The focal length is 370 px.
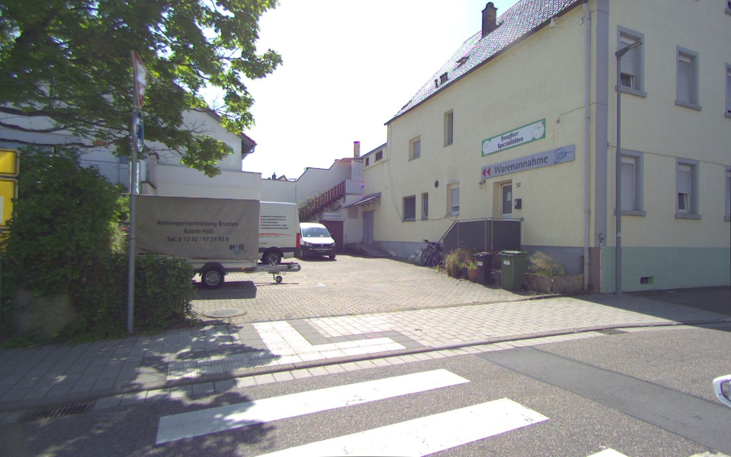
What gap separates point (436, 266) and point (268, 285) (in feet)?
22.2

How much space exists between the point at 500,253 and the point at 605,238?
2.93m

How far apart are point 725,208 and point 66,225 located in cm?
1842

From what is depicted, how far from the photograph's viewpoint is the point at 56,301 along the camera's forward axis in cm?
540

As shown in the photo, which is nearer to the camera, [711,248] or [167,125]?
[167,125]

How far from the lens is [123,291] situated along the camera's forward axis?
594 cm

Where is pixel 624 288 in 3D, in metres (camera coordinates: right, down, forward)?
(7.29, 1.57, 10.66)

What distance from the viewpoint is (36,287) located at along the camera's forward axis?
5283 millimetres

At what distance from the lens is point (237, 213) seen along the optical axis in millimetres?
10198

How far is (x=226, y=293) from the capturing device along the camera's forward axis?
936 centimetres

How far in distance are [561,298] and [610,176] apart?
403 centimetres

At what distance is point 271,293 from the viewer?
9.43 metres

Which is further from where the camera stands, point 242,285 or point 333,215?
point 333,215

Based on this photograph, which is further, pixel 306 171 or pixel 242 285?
pixel 306 171

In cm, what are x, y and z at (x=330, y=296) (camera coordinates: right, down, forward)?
(-93, 152, 912)

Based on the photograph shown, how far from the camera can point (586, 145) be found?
33.7 ft

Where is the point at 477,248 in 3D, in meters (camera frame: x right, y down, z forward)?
(3.66, 0.56, 12.60)

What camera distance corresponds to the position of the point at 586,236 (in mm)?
10289

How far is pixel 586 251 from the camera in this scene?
33.6 ft

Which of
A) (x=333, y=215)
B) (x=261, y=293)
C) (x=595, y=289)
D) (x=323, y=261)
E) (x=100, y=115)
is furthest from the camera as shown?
(x=333, y=215)

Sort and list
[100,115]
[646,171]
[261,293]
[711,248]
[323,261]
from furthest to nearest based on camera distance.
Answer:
[323,261] → [711,248] → [646,171] → [261,293] → [100,115]

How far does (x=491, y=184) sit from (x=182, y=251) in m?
10.5

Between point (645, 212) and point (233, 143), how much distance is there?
19.6 metres
